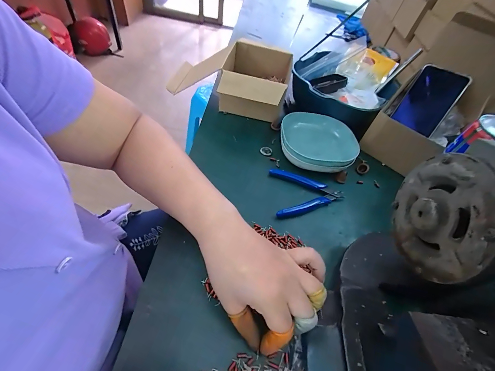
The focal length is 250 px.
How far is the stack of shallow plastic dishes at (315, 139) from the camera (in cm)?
44.6
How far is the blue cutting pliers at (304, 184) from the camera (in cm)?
38.8
